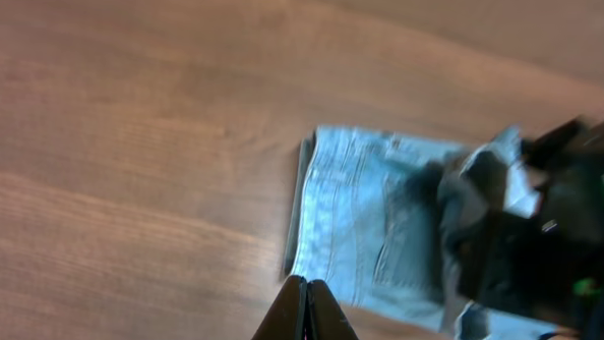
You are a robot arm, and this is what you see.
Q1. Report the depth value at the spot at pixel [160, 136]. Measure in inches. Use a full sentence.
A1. The range from the camera to the spot at pixel [160, 136] is 16.3 inches.

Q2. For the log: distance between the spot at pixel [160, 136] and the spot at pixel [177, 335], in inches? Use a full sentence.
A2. A straight line from the spot at pixel [160, 136] to the spot at pixel [177, 335] would be 9.1 inches long.

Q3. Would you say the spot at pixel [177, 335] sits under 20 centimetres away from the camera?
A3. Nope.

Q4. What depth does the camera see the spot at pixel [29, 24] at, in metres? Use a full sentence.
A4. The spot at pixel [29, 24] appears at a camera distance of 0.436 metres.

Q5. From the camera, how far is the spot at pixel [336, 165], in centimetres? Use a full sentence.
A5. Measured from the camera, the spot at pixel [336, 165] is 41.5 centimetres away.

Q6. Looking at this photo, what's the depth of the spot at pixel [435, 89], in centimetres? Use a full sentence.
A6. The spot at pixel [435, 89] has a depth from the camera of 49.9 centimetres.

